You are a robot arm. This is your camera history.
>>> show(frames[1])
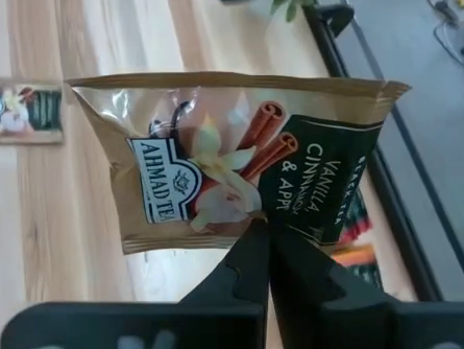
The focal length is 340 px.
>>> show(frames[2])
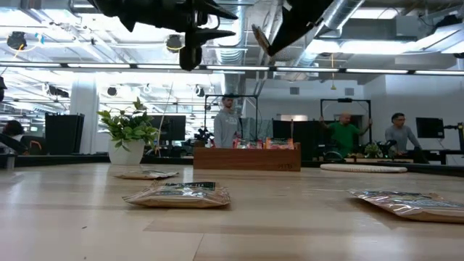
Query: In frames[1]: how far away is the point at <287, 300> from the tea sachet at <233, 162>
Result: 4.2cm
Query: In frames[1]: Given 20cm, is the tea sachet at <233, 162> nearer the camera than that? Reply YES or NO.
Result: YES
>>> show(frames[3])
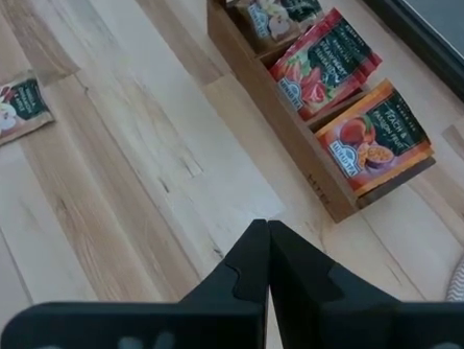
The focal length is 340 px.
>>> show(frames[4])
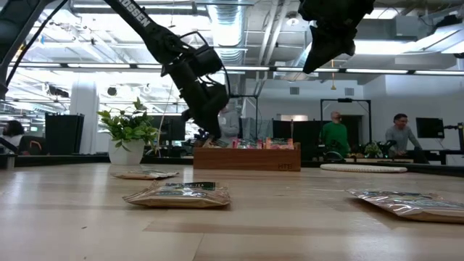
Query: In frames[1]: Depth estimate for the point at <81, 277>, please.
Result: 27.7cm
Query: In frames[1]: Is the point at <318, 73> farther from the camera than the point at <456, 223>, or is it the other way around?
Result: the point at <456, 223>
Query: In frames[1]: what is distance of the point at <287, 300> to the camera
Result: 8.0cm
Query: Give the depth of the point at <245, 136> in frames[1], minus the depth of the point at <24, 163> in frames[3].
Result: -21.4cm
